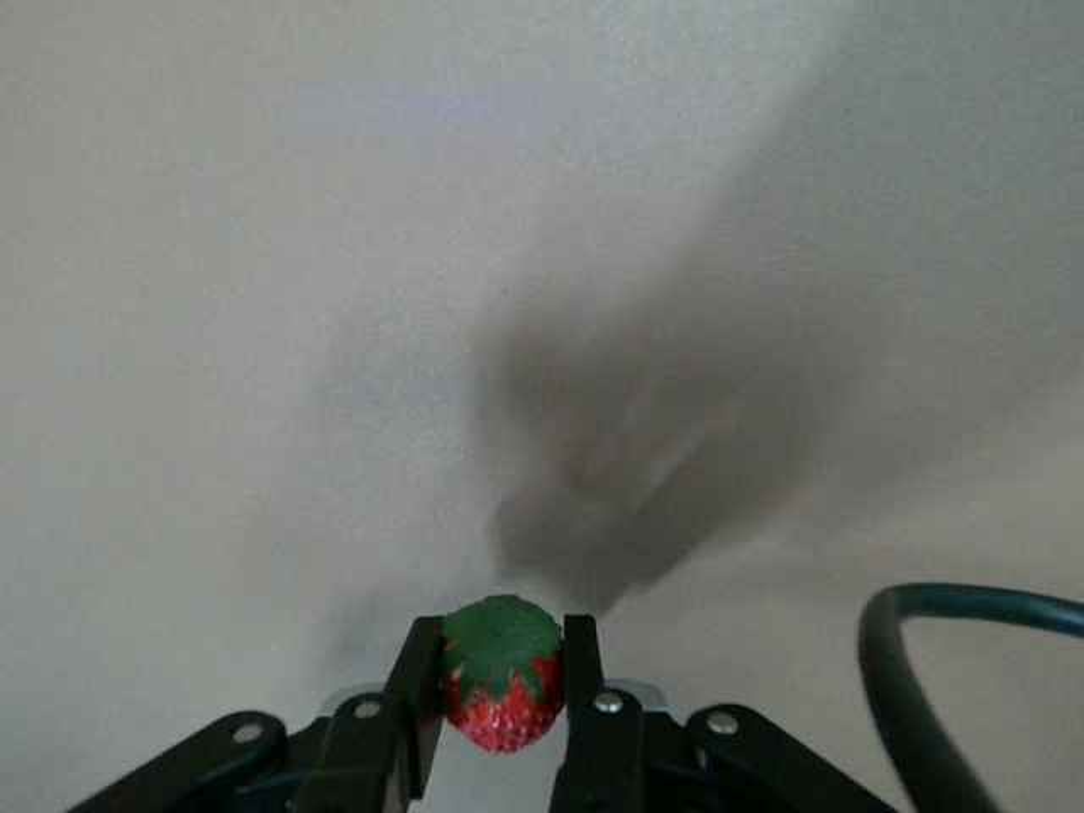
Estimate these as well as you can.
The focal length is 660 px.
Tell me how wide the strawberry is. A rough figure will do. ~1 inch
